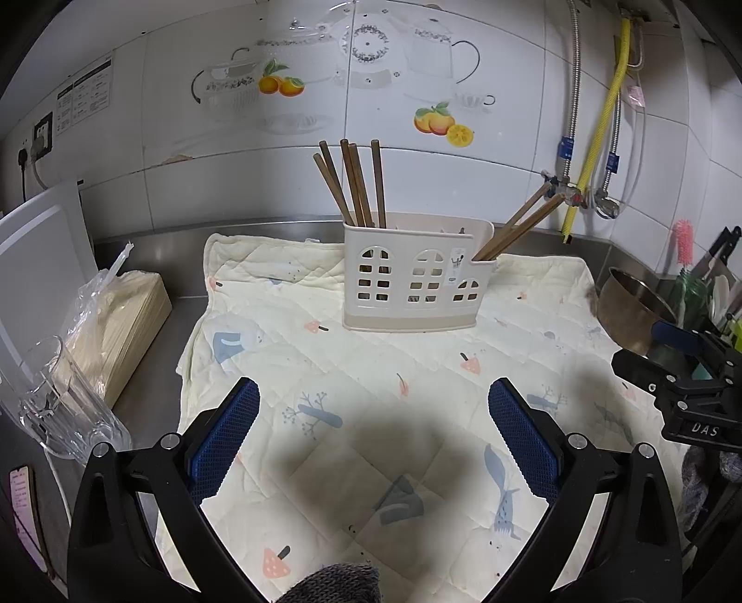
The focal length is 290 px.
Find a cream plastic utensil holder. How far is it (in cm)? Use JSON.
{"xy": [413, 277], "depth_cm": 33.4}
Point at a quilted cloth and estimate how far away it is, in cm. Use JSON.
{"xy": [374, 455], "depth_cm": 23.1}
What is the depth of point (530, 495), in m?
0.187
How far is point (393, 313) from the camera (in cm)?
36.3
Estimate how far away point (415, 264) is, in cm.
32.3
